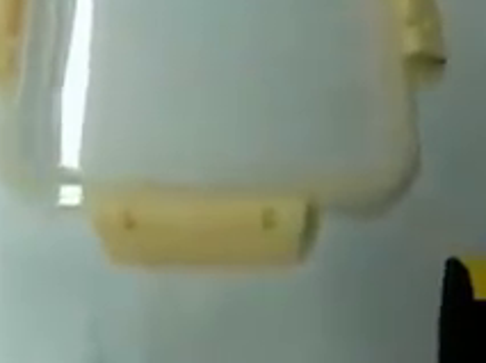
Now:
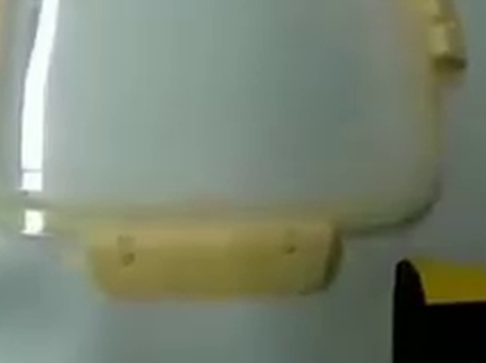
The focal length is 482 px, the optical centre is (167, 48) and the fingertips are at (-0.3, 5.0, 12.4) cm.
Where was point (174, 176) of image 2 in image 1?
[184, 157]
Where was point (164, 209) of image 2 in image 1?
[170, 187]
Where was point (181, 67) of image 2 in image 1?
[188, 62]
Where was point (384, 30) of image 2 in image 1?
[366, 31]
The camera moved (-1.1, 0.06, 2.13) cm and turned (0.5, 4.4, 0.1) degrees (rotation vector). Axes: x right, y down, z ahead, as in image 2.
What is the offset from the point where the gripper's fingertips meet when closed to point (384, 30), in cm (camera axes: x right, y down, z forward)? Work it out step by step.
Match in image 1: (366, 31)
Lens distortion: large, but it has little effect on this depth
With the camera's turn undone = (366, 31) rotated by (-0.5, -4.4, -0.1) degrees = (324, 35)
Shift in x = 324 − 384 = -60 px
Pixels from centre = 324 − 167 = 157 px
Depth = (focal length × move right − pixels from centre × move ahead) ÷ shift = (482 × (-1.1) − 157 × 2.13) ÷ (-60) = (-530.2 − 334.41) ÷ (-60) = -864.61 ÷ (-60) = 14.4 cm
Right of the camera ≈ 7.0 cm
Down from the camera ≈ -0.6 cm
From the fingertips = (right, down, depth) − fingertips = (7.0, -0.6, 14.4) − (-0.3, 5.0, 12.4) = (7.3, -5.6, 2.0) cm
If I closed now, would that point be between the fingertips? no
